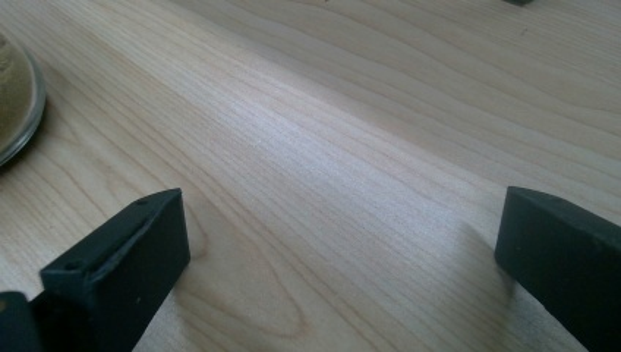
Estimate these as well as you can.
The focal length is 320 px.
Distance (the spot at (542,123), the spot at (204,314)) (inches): 7.1
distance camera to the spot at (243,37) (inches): 7.4
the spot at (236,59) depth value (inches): 7.1
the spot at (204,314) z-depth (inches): 4.7
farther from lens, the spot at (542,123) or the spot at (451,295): spot at (542,123)
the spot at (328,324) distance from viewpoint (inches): 4.6
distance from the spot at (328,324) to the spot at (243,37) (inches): 6.3
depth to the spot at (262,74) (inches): 6.9
